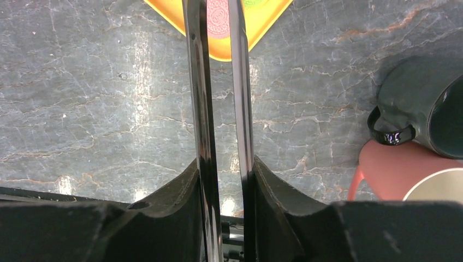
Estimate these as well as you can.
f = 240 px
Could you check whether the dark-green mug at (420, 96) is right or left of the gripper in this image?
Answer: right
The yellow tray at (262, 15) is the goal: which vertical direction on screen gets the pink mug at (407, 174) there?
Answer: up
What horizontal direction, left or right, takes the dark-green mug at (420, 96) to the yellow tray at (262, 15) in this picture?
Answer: left
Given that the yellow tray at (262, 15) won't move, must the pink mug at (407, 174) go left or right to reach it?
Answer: left
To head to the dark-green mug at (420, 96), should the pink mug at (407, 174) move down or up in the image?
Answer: up
